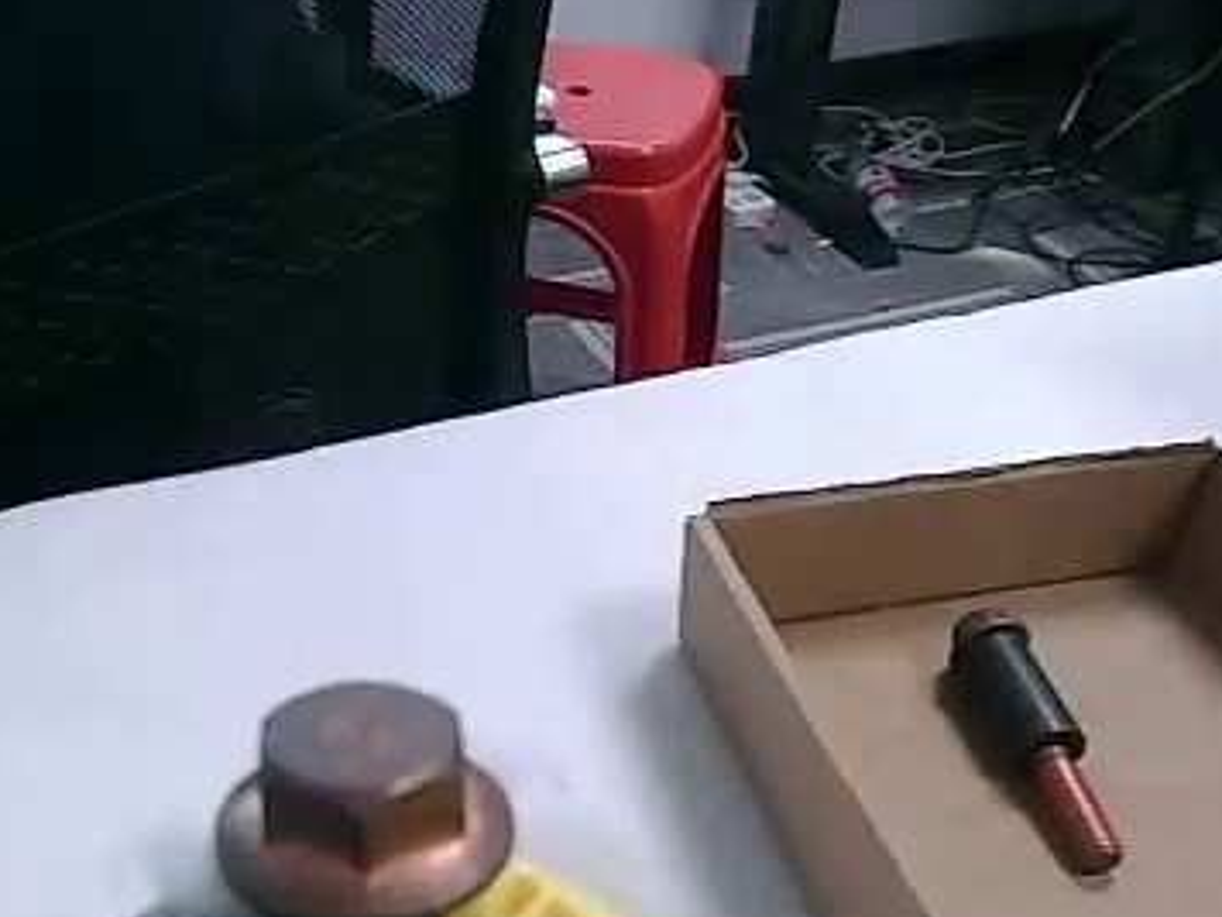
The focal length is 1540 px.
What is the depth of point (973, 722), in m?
0.393
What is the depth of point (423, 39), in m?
0.792
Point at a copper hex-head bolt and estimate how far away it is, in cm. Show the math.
Pixel: (1021, 722)
Opposite edges: (964, 619), (1101, 873)
Apparent size = √((1101 − 964)² + (873 − 619)²) = 289 px
Actual size ≈ 7.4 cm
Distance from the camera = focal length × actual size / apparent size = 1540 × 7.4 / 289 = 39.4 cm
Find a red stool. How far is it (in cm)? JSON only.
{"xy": [647, 111], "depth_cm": 157.3}
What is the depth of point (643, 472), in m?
0.491
